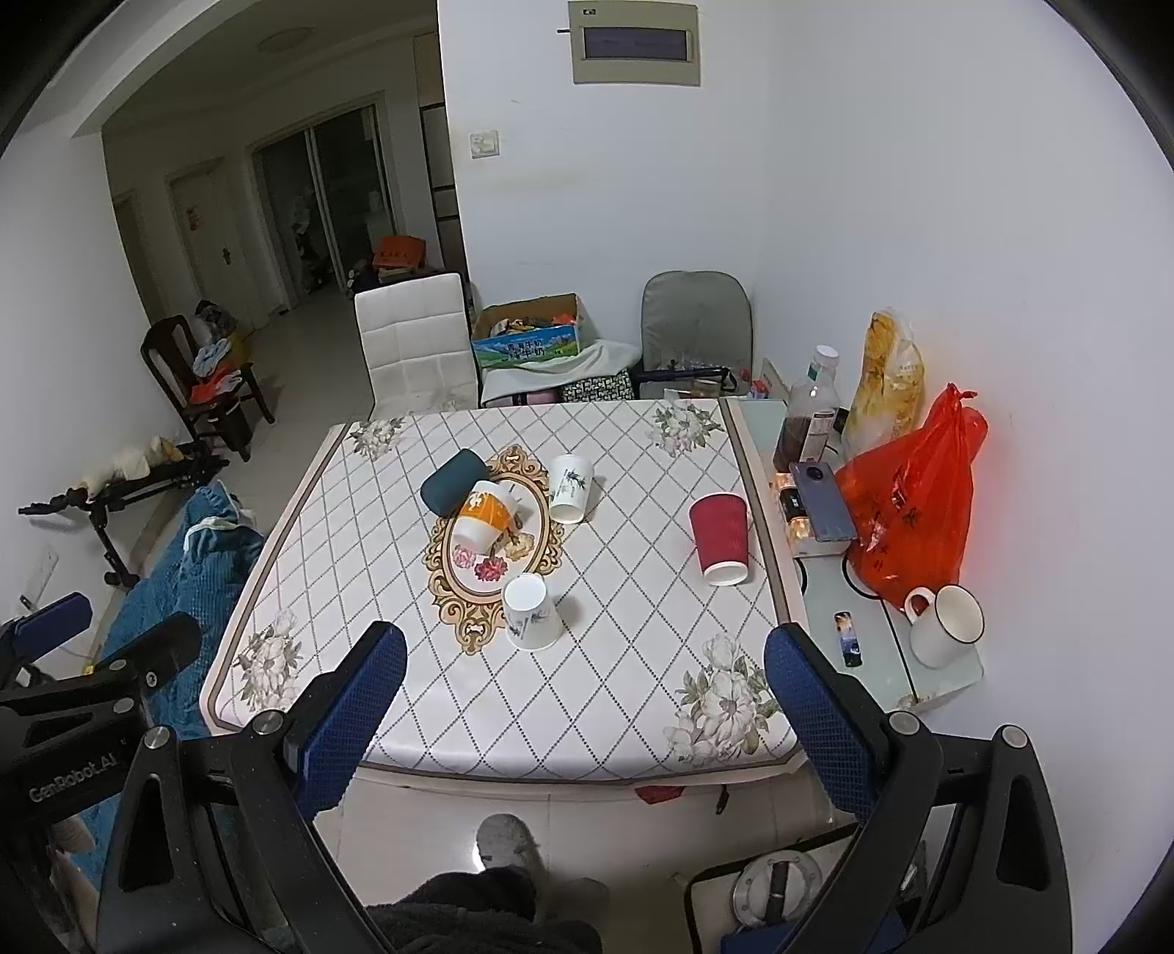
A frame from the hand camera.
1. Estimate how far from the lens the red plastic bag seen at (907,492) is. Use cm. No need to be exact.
50 cm
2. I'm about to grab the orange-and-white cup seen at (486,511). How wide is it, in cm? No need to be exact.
7 cm
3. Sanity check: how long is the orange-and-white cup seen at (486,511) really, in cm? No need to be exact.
11 cm
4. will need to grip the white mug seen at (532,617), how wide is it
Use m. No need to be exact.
0.06 m
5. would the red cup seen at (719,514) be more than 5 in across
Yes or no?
no
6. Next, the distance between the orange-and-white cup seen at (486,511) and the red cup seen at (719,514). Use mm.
325 mm
